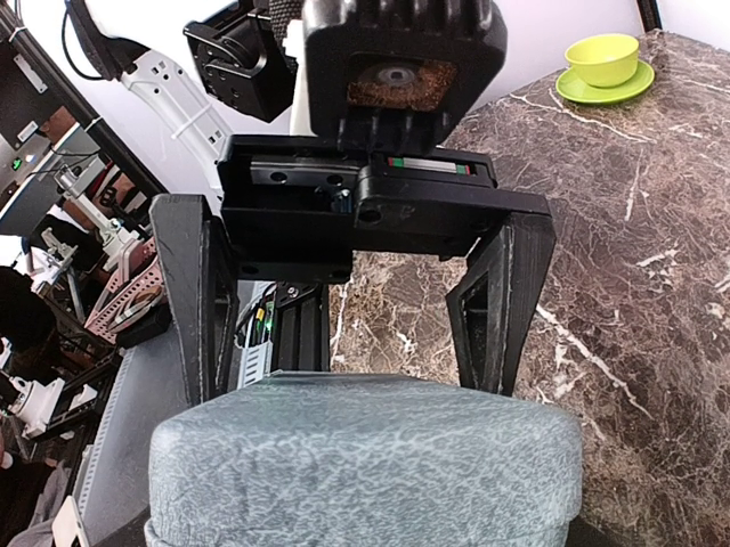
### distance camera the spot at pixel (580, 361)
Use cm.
24.8 centimeters

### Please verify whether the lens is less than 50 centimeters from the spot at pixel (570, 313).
yes

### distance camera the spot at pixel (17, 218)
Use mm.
684 millimeters

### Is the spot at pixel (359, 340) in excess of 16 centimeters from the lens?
yes

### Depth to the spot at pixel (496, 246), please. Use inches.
5.0 inches

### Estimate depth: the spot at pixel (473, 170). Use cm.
13.1 centimeters

